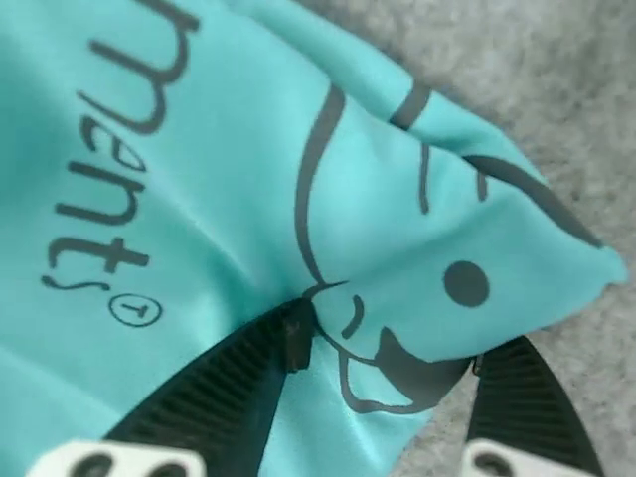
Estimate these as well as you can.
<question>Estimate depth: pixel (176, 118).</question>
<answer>4.2 inches</answer>
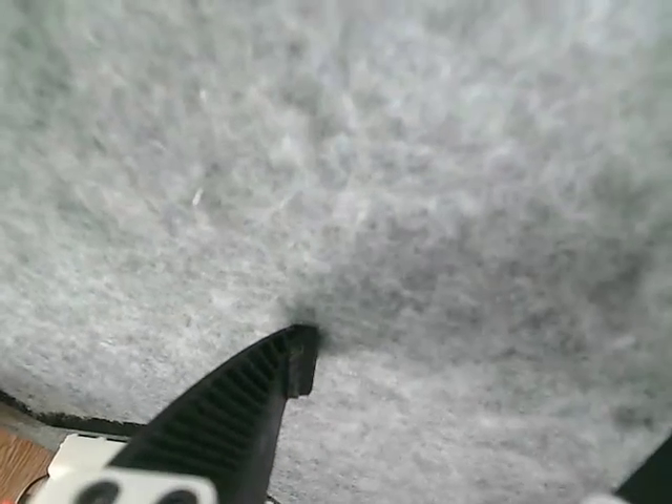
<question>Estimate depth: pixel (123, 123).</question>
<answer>3.0 inches</answer>
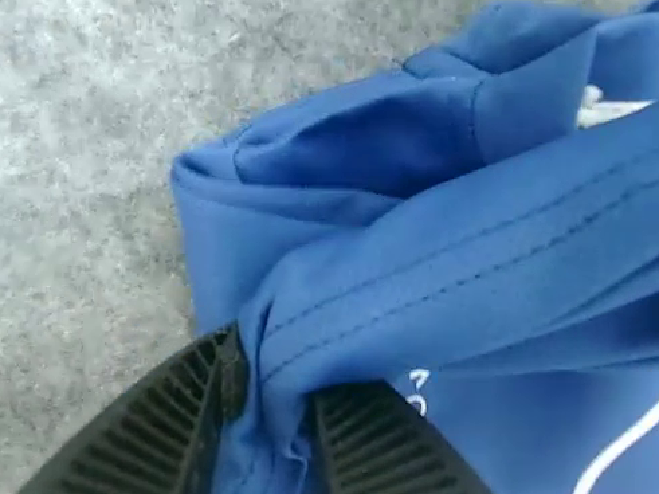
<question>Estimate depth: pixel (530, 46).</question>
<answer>5.2 inches</answer>
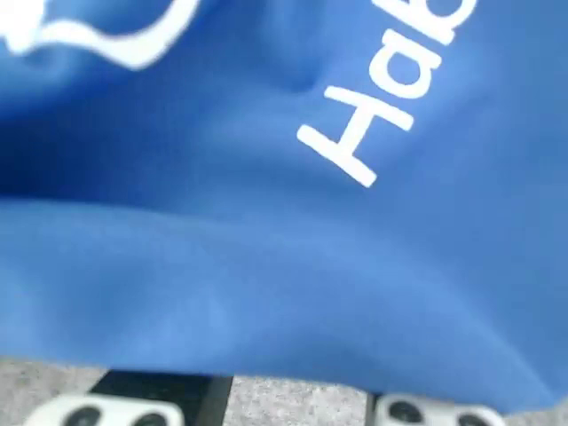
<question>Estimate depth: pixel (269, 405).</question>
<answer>5.7 inches</answer>
